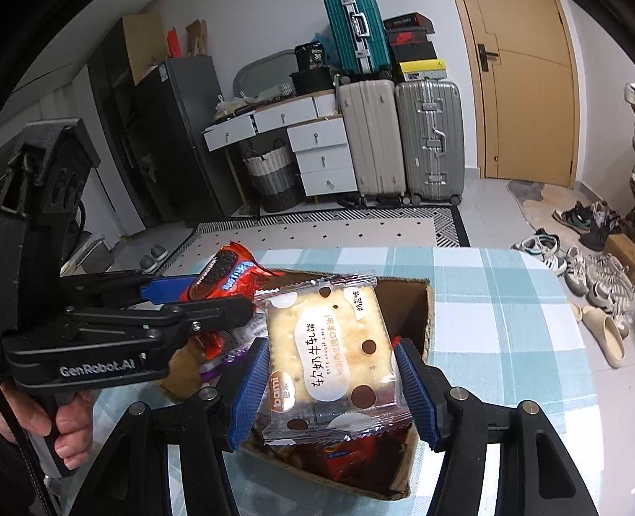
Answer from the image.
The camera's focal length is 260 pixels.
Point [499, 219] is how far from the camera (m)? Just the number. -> 1.158
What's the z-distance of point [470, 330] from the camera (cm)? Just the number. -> 24.3
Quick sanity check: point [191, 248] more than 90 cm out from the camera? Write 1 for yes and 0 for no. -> 1
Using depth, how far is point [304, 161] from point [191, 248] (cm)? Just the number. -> 102.6
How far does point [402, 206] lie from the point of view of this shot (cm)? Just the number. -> 146.3
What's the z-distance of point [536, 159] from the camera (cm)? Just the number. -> 134.3
